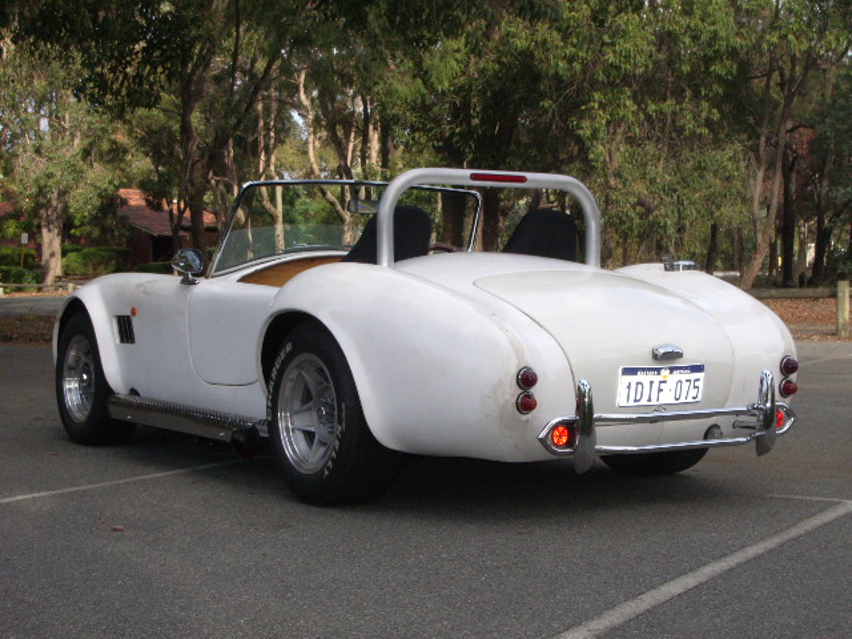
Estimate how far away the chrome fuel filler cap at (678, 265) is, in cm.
581.5
